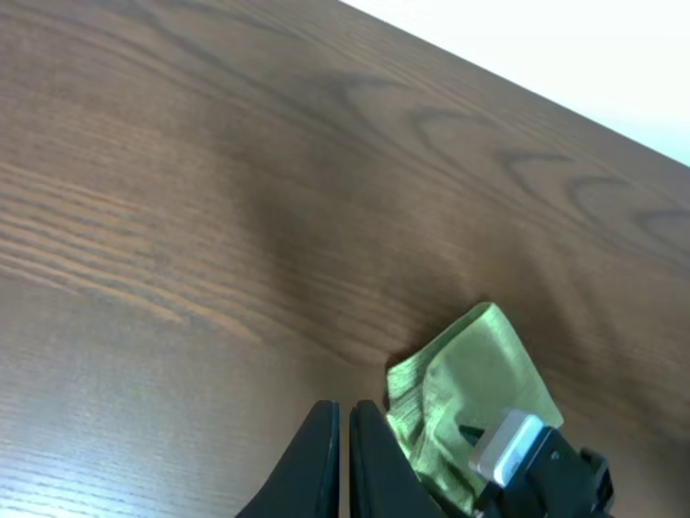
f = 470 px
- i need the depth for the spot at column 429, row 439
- 0.370m
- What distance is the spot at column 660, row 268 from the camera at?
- 0.551m
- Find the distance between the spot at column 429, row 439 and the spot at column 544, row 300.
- 0.204m
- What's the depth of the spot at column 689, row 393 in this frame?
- 0.521m
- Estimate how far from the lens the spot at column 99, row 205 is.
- 0.358m
